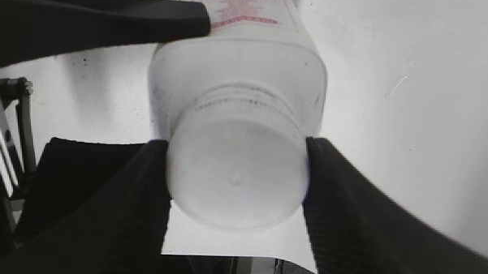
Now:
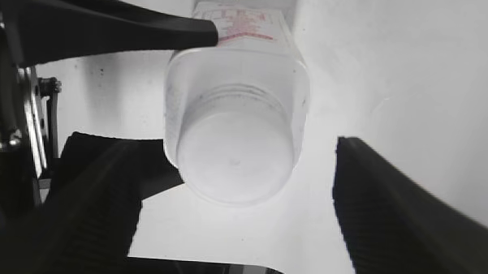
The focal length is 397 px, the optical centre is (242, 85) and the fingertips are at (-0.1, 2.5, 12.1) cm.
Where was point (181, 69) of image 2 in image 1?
[168, 66]
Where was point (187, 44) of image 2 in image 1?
[172, 36]
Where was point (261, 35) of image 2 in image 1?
[263, 18]
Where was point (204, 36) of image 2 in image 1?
[192, 24]
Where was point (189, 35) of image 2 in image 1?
[174, 24]
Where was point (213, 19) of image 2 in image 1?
[206, 0]
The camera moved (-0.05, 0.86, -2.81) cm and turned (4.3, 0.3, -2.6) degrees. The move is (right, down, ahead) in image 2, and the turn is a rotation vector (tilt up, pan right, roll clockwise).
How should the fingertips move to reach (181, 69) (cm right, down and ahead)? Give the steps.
Same point in image 1: (168, 66)
Lens distortion: small
Without the rotation = (168, 66) rotated by (-4.3, -0.3, 2.6) degrees = (166, 92)
Disparity in y = 92 - 69 = 23 px
Pixels from centre = 92 - 85 = 7 px
Depth = (focal length * move down - pixels from centre * move ahead) / disparity = (397 * 0.86 - 7 * (-2.81)) / 23 = (341.42 - (-19.67)) / 23 = 361.09 / 23 = 15.7 cm
Right of the camera = (x - centre x) * depth / focal length = (181 - 242) * 15.7 / 397 = -2.4 cm
Down from the camera = (y - centre y) * depth / focal length = (69 - 85) * 15.7 / 397 = -0.6 cm
Offset = (right, down, depth) - fingertips = (-2.4, -0.6, 15.7) - (-0.1, 2.5, 12.1) = (-2.3, -3.1, 3.6) cm
Is that point where the fingertips would close? no
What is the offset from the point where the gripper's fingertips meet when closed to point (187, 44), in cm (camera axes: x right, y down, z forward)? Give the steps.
Same point in image 1: (172, 36)
Lens distortion: small
Without the rotation = (172, 36) rotated by (-4.3, -0.3, 2.6) degrees = (172, 63)
Disparity in y = 63 - 44 = 19 px
Pixels from centre = 63 - 85 = -22 px
Depth = (focal length * move down - pixels from centre * move ahead) / disparity = (397 * 0.86 - (-22) * (-2.81)) / 19 = (341.42 - 61.82) / 19 = 279.6 / 19 = 14.7 cm
Right of the camera = (x - centre x) * depth / focal length = (187 - 242) * 14.7 / 397 = -2.0 cm
Down from the camera = (y - centre y) * depth / focal length = (44 - 85) * 14.7 / 397 = -1.5 cm
Offset = (right, down, depth) - fingertips = (-2.0, -1.5, 14.7) - (-0.1, 2.5, 12.1) = (-1.9, -4.0, 2.6) cm
Is that point where the fingertips would close? no
